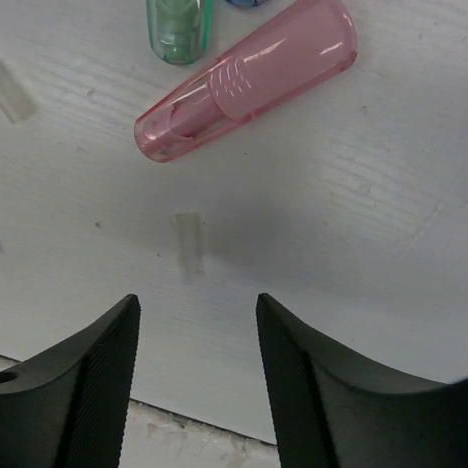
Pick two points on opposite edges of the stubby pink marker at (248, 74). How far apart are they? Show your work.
True size: about 8.4 cm
Endpoints: (134, 135), (351, 19)
Size in pixels = sqrt((351 - 134)^2 + (135 - 19)^2) = 246 px
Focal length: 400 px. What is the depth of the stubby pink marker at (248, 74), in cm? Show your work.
Distance = focal length * true size / size in pixels = 400 * 8.4 / 246 = 13.7 cm
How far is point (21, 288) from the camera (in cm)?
21.4
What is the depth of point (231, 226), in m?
0.18
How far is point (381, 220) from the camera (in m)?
0.16
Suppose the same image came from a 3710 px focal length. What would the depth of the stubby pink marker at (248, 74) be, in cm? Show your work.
Distance = focal length * true size / size in pixels = 3710 * 8.4 / 246 = 126.7 cm
